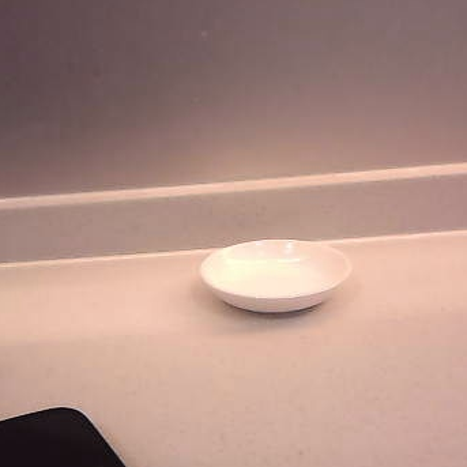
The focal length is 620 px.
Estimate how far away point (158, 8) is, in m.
0.454
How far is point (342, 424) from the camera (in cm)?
29.7
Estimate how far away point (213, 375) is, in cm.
34.4
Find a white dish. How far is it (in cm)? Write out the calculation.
Position in the image: (258, 275)
Edge pixels: (202, 276), (347, 276)
Size in pixels = 347 - 202 = 145 px
Physical size ≈ 9.8 cm
Distance = focal length · physical size / size in pixels = 620 · 9.8 / 145 = 41.9 cm
